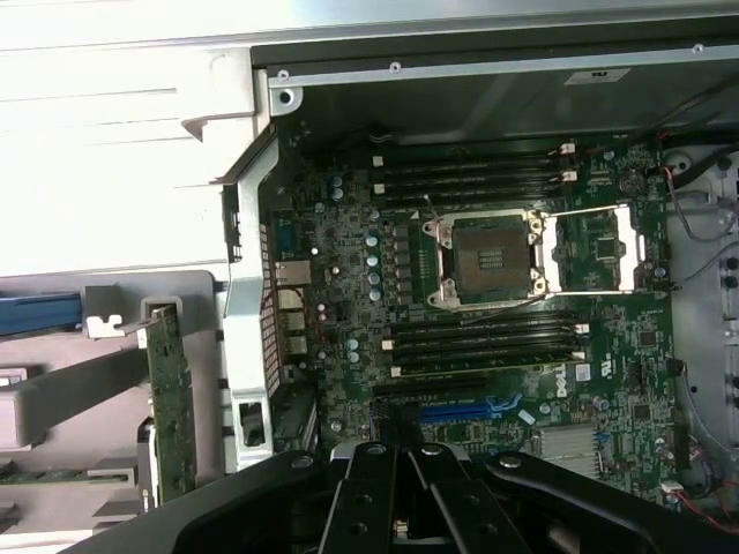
### which of the gpu seen at (172, 404) and the point at (728, 207) does the camera see from farther away
the point at (728, 207)

### What distance is the point at (698, 488) from the camera at?
0.363 meters

### Distance of the motherboard seen at (497, 290) from the lens?
0.351 meters

### i need the depth for the point at (469, 311)
0.352 meters

### How far off is the motherboard seen at (497, 290) from the point at (38, 257)?
0.370 meters

### The point at (195, 193) is how far from the camera?
0.367 meters

### Is it more than 0.2 meters from the camera to the point at (38, 257)?
yes

